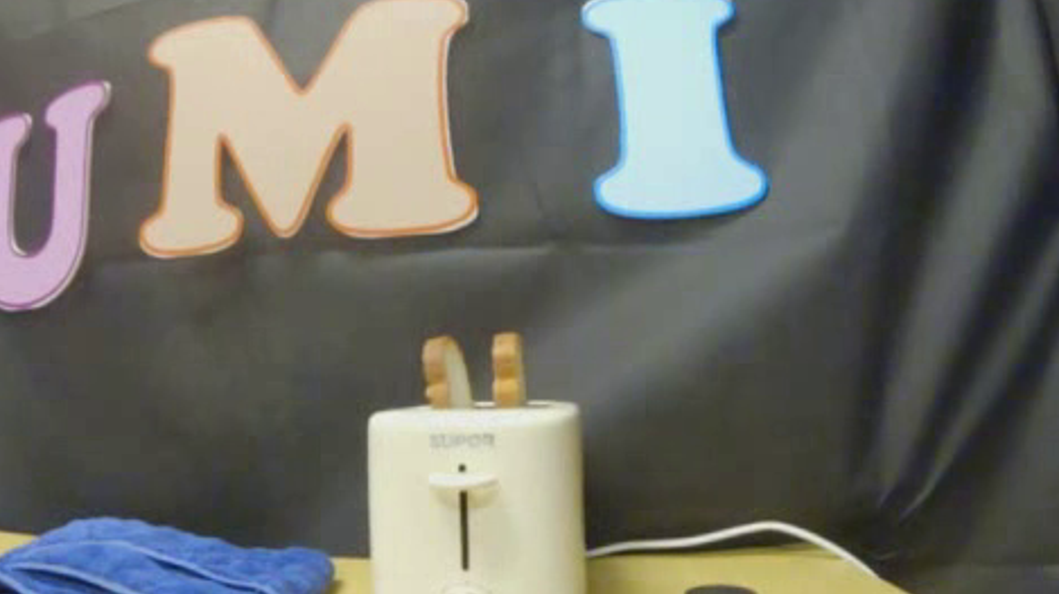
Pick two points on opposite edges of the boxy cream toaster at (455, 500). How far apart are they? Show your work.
Actual span ~ 12.7 cm
Endpoints: (368, 504), (584, 495)
Span in the image = sqrt((584 - 368)**2 + (504 - 495)**2) = 216 px
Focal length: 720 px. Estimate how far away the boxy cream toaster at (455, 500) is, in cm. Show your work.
Depth = focal length * actual span / span in the image = 720 * 12.7 / 216 = 42.3 cm
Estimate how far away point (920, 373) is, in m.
0.610
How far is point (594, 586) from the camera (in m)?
0.581
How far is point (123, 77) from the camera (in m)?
0.691
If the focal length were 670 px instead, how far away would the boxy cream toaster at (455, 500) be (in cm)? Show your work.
Depth = focal length * actual span / span in the image = 670 * 12.7 / 216 = 39.4 cm
